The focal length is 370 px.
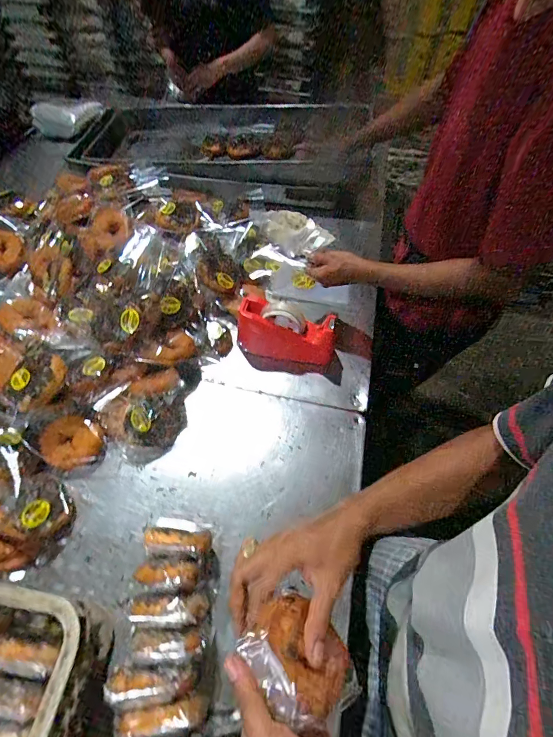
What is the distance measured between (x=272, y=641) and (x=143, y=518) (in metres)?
0.35

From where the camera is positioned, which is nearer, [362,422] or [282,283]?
[362,422]

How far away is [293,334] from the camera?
29.26 inches

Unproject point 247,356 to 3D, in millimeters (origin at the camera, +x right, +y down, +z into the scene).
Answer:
(-61, -25, 775)

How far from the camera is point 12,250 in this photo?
2.903 feet

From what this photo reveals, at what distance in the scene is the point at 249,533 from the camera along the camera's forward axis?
0.62 metres

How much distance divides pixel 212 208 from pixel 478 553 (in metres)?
0.99

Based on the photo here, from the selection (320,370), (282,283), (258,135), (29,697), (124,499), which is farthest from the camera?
(258,135)

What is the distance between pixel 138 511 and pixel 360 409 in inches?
17.45

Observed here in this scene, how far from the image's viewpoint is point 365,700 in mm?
588

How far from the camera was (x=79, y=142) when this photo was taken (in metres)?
1.30

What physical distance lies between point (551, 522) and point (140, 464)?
59.2 cm

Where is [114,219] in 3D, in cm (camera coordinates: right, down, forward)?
(-36.9, -33.8, 84.4)

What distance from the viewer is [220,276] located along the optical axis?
80.0 centimetres

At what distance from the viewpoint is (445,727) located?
287 millimetres

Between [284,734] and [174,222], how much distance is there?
0.89 m

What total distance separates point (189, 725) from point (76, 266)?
78.5 centimetres

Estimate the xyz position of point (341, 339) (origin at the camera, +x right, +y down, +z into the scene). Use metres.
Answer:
(0.139, -0.063, 0.794)

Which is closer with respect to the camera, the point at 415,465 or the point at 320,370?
the point at 415,465

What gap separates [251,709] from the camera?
29.0cm

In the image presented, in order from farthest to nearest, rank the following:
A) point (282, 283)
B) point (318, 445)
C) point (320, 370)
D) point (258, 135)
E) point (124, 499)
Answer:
point (258, 135) → point (282, 283) → point (320, 370) → point (318, 445) → point (124, 499)

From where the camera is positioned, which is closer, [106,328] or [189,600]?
[189,600]

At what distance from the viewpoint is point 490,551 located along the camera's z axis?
0.935ft
